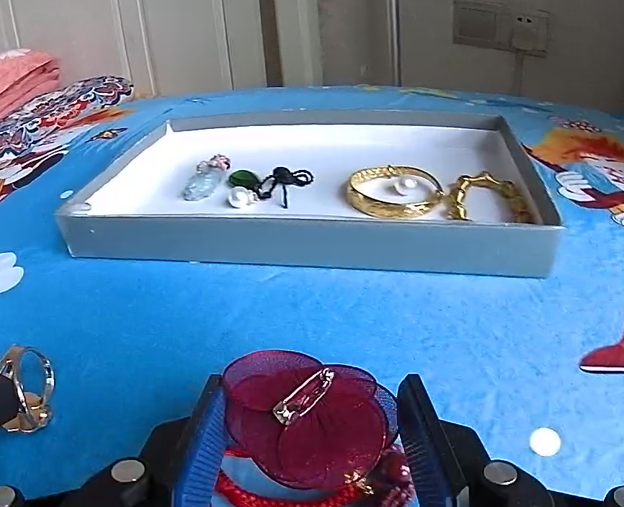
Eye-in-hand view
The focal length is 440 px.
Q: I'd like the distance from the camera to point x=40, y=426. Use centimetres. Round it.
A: 16 centimetres
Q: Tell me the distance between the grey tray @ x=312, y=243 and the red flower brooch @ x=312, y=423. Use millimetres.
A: 131 millimetres
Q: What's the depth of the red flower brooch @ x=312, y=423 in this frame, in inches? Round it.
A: 4 inches
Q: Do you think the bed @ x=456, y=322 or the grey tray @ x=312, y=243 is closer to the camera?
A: the bed
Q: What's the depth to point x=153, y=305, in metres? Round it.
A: 0.22 metres
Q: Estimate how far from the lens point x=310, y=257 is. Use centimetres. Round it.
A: 23 centimetres
